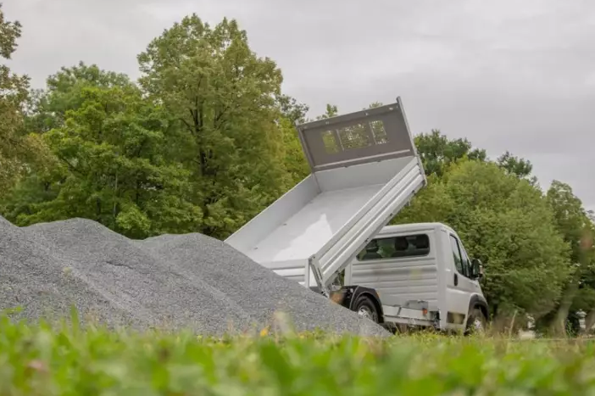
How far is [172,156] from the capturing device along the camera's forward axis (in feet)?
68.9

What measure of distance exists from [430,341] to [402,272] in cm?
760

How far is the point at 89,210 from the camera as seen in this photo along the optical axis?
20.7 metres

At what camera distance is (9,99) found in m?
18.6

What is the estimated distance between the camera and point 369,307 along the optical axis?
1056 centimetres

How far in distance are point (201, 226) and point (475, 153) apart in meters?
26.9

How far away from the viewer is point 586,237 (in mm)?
2258

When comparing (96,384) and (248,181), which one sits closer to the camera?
(96,384)

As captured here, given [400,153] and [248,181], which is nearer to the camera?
[400,153]

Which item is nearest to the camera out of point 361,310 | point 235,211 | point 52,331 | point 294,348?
point 294,348

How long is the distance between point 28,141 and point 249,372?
1798cm

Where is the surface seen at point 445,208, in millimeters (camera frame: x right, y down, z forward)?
(4868, 335, 24882)

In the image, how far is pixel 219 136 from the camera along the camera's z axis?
2021cm

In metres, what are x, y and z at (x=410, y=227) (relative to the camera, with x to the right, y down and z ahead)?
(1.74, 0.46, 11.64)

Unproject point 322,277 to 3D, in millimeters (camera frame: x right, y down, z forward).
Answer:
(317, 1011, 9576)

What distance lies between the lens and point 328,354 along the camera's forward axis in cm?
134

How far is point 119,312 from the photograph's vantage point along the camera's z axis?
639cm

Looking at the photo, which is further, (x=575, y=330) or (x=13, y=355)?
(x=575, y=330)

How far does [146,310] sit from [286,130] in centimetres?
1890

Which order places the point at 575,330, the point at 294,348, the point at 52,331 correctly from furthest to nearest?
the point at 575,330 > the point at 52,331 > the point at 294,348

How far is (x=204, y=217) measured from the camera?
20.4m

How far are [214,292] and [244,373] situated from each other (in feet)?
22.1

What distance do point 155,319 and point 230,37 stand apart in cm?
1825
